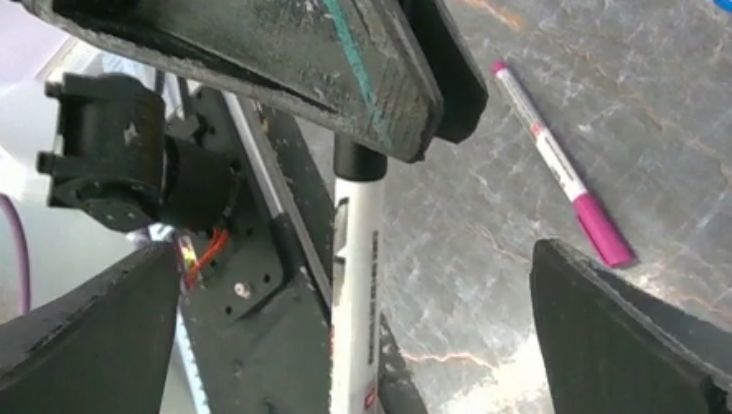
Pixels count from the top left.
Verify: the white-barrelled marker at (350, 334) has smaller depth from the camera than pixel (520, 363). yes
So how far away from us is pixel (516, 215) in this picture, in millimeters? 400 millimeters
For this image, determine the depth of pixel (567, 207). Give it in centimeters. 38.3 centimeters
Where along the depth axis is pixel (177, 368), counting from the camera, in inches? 20.9 inches
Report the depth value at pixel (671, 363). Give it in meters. 0.085 meters
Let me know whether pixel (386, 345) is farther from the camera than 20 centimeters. yes
